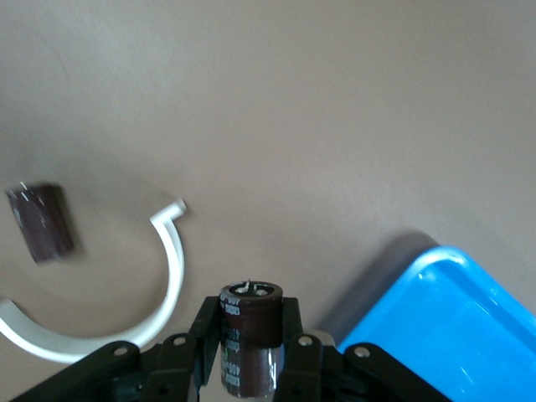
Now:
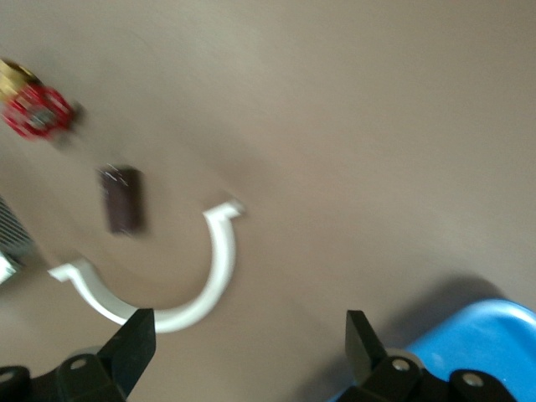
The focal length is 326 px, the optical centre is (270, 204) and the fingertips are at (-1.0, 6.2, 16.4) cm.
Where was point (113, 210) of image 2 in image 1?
[34, 235]
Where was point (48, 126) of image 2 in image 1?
out of view
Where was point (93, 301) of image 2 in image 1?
[26, 344]
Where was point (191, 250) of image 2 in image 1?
[138, 262]
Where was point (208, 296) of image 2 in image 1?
[167, 306]
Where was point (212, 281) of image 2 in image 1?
[170, 289]
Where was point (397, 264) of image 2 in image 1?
[346, 233]
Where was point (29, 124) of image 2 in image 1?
out of view
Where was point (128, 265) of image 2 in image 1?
[64, 293]
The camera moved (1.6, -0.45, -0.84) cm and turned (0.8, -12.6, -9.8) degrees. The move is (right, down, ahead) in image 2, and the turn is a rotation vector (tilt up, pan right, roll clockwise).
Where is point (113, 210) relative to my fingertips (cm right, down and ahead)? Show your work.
Match in image 1: (34, 235)
Lens distortion: small, but the point shifts too little to triangulate reliably
Depth by eye ~ 29.9 cm
Right of the camera = (x - centre x) * depth / focal length = (113 - 270) * 29.9 / 326 = -14.4 cm
Down from the camera = (y - centre y) * depth / focal length = (210 - 204) * 29.9 / 326 = 0.6 cm
Offset = (right, down, depth) - fingertips = (-14.4, 0.6, 29.9) - (-1.0, 6.2, 16.4) = (-13.4, -5.6, 13.5) cm
Would closing now pinch that exact spot? no
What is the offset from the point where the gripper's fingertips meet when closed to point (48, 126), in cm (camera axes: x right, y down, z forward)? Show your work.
Match in image 1: out of view, so can't triangulate
Depth by eye ~ 29.3 cm
Right of the camera ~ -20.3 cm
Down from the camera ~ -7.2 cm
Offset = (right, down, depth) - fingertips = (-20.3, -7.2, 29.3) - (-1.0, 6.2, 16.4) = (-19.3, -13.4, 12.9) cm
Would closing now pinch that exact spot? no
